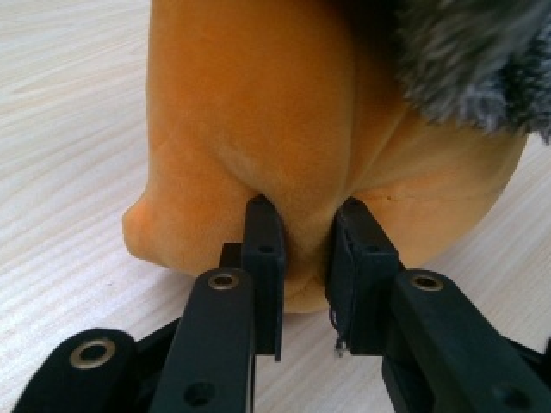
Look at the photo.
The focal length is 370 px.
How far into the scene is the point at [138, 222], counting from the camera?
122 mm.

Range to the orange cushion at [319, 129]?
99 mm.

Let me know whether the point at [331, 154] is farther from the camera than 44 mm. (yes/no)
Yes.

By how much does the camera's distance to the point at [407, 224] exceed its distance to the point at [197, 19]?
27 mm.

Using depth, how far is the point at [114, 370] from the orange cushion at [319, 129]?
72 mm.

